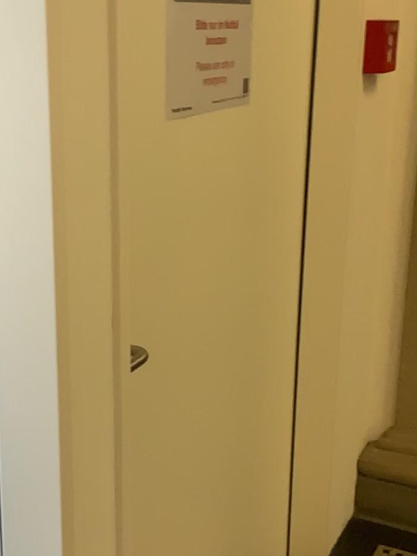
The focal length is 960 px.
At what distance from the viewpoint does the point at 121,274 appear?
148 centimetres

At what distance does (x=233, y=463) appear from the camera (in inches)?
92.6

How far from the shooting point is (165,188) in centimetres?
177

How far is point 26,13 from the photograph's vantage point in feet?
3.76

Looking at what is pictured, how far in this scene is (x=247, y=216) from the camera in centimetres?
218

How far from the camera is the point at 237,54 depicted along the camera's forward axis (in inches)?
79.1

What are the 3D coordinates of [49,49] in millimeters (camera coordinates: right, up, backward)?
(-194, 278, -1153)

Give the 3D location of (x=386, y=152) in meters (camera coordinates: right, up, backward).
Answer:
(0.54, 0.38, -2.90)

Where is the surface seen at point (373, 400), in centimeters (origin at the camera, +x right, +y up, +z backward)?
(54, -40, -315)

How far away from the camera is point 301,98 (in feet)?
7.80

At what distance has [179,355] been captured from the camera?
1.94 meters

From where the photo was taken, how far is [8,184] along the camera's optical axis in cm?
122
